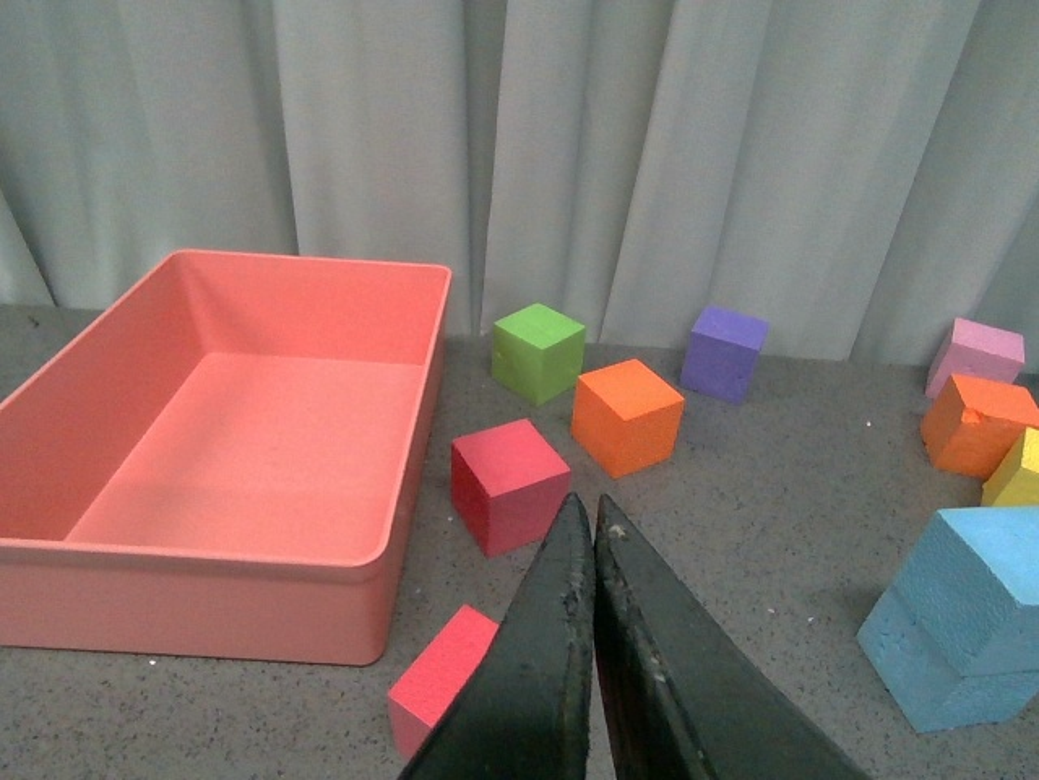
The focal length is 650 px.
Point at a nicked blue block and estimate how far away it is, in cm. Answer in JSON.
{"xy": [968, 577], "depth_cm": 31.2}
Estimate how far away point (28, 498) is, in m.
0.387
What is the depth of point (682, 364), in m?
0.656
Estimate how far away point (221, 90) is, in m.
0.550
